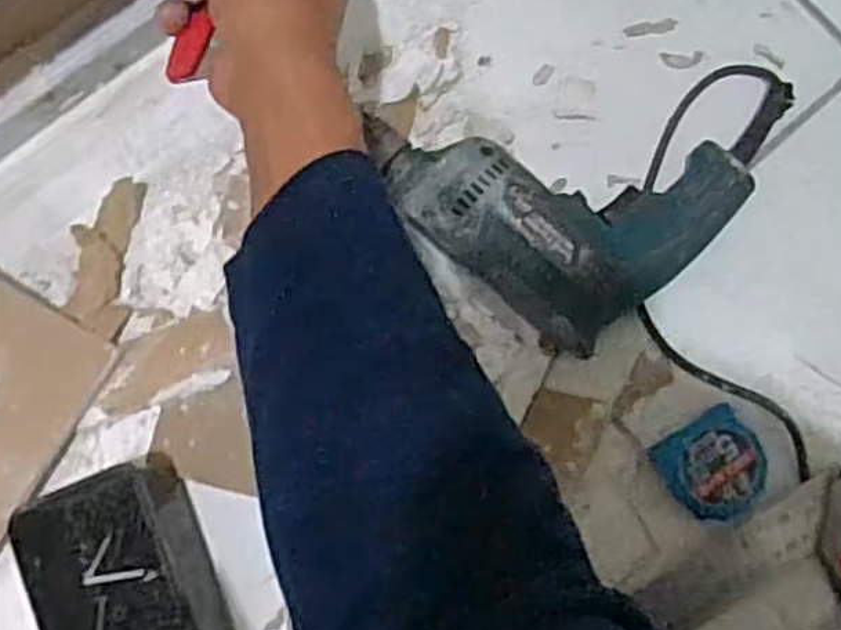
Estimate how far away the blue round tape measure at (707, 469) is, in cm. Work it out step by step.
Opposite edges: (686, 424), (745, 514)
Physical span ≈ 6.6 cm
Apparent span = sqrt((745 - 686)^2 + (514 - 424)^2) = 108 px
Focal length ≈ 880 px
Depth = focal length * physical span / apparent span = 880 * 6.6 / 108 = 53.8 cm
